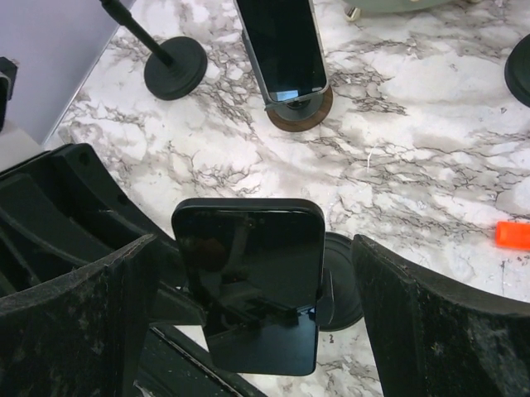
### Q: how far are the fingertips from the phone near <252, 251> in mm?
8 millimetres.

